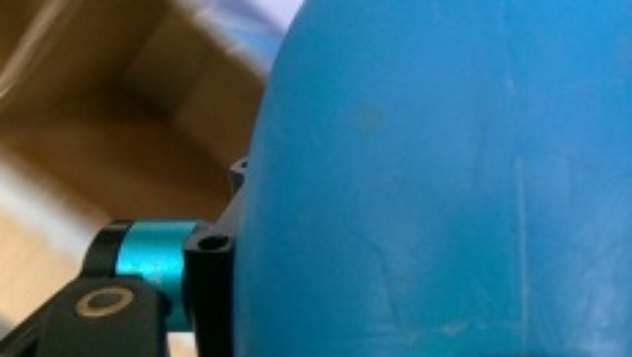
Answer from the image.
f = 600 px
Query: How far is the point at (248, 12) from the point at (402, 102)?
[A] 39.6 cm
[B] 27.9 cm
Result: [B]
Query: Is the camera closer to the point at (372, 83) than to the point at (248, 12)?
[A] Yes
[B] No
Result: [A]
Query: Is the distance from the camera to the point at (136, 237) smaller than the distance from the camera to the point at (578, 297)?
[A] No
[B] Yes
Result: [A]
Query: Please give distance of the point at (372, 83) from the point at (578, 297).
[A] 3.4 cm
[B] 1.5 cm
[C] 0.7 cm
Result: [A]
